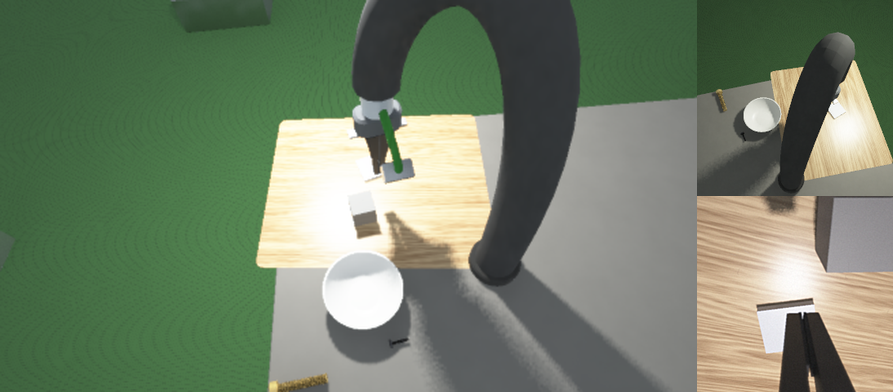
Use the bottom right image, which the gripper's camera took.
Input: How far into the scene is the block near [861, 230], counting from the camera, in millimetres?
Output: about 131 mm
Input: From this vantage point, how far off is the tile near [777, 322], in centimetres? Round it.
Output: about 21 cm
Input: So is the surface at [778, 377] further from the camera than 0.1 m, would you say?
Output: yes
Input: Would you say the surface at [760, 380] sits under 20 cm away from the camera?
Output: no
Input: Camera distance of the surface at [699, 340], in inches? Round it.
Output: about 9 in
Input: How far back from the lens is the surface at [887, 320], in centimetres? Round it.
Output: about 23 cm
